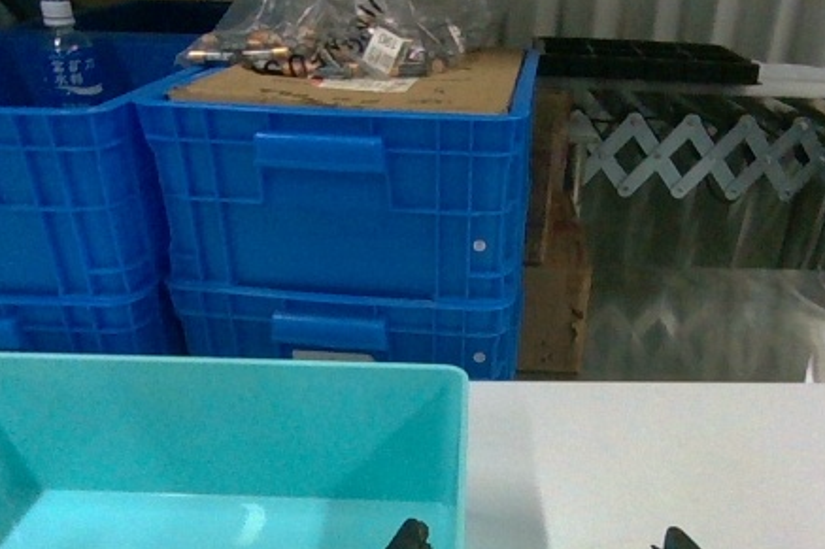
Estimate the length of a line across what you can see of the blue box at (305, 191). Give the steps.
Physical size ≈ 30.7 cm
Opposite edges: (166, 201), (528, 175)
Size in the image = √((528 − 166)² + (201 − 175)²) = 363 px
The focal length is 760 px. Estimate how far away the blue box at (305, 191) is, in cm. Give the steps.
Distance from the camera = focal length × physical size / size in the image = 760 × 30.7 / 363 = 64.3 cm
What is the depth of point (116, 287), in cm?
64.5
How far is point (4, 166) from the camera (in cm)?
58.9
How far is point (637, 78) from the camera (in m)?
1.542
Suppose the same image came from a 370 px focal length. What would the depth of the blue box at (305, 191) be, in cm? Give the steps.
Distance from the camera = focal length × physical size / size in the image = 370 × 30.7 / 363 = 31.3 cm
